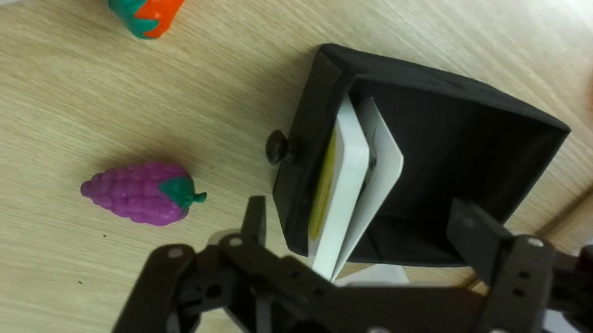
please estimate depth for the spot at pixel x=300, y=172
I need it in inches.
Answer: 8.2 inches
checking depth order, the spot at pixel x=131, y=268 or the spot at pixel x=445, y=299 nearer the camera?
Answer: the spot at pixel x=445, y=299
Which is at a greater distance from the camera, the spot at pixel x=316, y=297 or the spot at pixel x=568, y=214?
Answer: the spot at pixel x=568, y=214
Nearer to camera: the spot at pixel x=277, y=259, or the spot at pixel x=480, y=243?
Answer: the spot at pixel x=277, y=259
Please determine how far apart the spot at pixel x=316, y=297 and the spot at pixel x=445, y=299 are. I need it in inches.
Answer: 1.4 inches
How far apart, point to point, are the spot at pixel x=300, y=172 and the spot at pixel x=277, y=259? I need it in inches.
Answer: 4.5 inches
